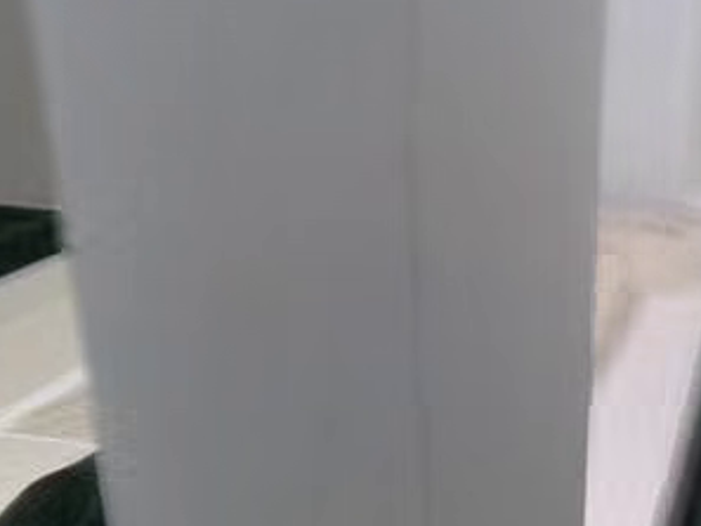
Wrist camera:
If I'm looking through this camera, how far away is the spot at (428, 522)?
6.0 centimetres
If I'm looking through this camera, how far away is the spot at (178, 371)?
5.8 centimetres
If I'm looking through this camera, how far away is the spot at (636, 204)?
61.4 centimetres
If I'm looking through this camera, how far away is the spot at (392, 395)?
5.8 centimetres
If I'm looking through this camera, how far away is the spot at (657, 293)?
53.6 centimetres
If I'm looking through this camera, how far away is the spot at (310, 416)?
5.7 centimetres
